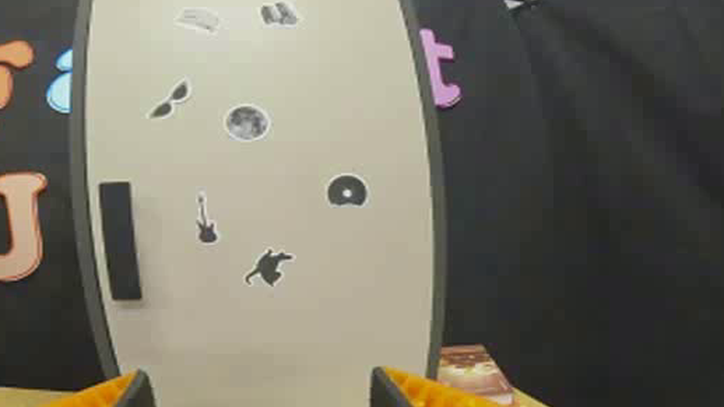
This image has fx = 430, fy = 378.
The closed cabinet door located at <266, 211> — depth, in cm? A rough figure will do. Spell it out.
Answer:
forty-one centimetres
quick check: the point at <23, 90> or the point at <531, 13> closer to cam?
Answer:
the point at <23, 90>
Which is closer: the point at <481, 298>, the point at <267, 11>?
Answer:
the point at <267, 11>
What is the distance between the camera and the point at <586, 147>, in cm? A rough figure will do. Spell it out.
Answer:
one hundred eleven centimetres
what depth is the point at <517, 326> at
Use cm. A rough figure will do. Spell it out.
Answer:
one hundred sixteen centimetres
